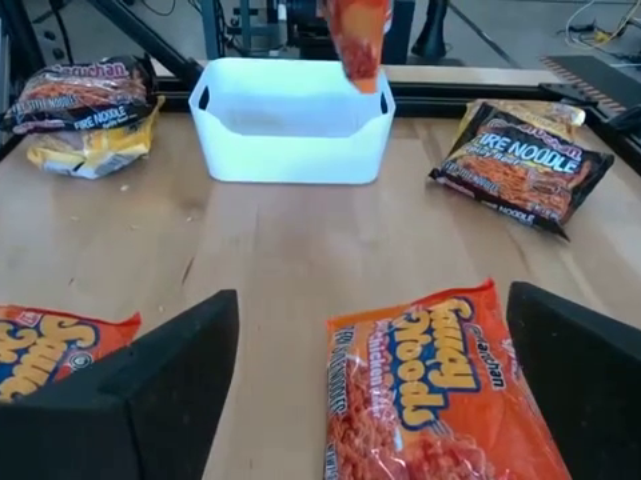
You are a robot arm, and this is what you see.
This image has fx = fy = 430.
Operator: What's the range from the camera to the orange packet seen at 434,388? Round it.
Robot: 22 cm
Operator: For the log: distance between the point at 582,98 and the orange packet seen at 434,388? Round it.
Robot: 54 cm
Operator: Say which is nearer to the lens: the point at 456,308 or the point at 322,92.
Robot: the point at 456,308
Operator: In this picture, how far from the camera is the point at 241,155? Round it.
Robot: 42 cm
Operator: 30 cm — is the point at 0,102 closer than that to the camera?
Robot: no
Operator: How far apart, point to point, are the point at 241,155 and the point at 456,308? Round it.
Robot: 26 cm
